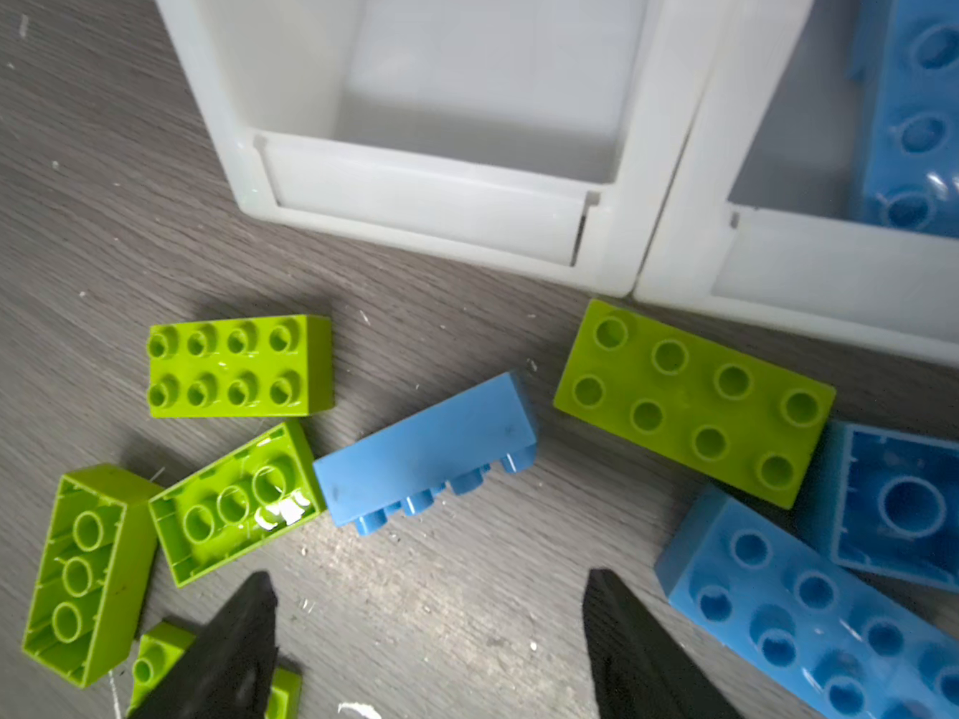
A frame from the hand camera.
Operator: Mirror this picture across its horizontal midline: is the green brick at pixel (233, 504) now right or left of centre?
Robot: left
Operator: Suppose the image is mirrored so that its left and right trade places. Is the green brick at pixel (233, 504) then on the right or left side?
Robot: right
